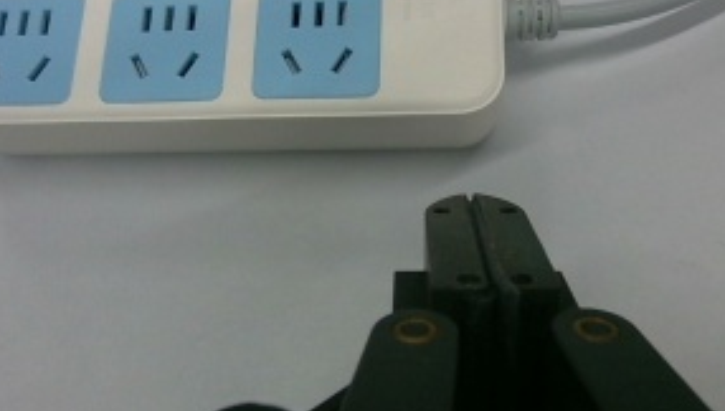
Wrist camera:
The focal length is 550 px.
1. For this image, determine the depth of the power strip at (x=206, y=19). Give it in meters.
0.158 meters
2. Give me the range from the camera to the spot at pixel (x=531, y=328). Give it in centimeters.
7.7 centimeters
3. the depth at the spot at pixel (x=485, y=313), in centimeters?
7.9 centimeters
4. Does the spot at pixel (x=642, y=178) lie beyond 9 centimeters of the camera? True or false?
True
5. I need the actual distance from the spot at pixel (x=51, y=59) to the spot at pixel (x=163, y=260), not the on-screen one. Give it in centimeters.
6.4 centimeters
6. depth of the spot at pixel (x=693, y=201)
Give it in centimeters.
15.5 centimeters
